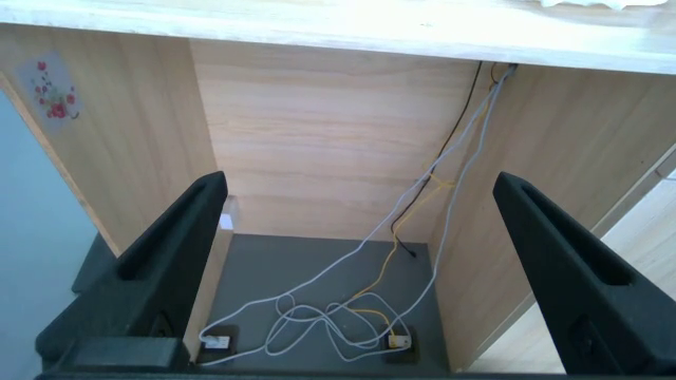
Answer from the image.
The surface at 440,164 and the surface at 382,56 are 39.1 cm apart.
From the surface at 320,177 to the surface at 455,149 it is 42.5 cm.
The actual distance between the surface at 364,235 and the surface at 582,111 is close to 87.3 cm.
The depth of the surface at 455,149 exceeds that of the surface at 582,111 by 43.5 cm.
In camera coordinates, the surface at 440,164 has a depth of 110.4 cm.
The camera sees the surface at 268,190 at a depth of 121.5 cm.
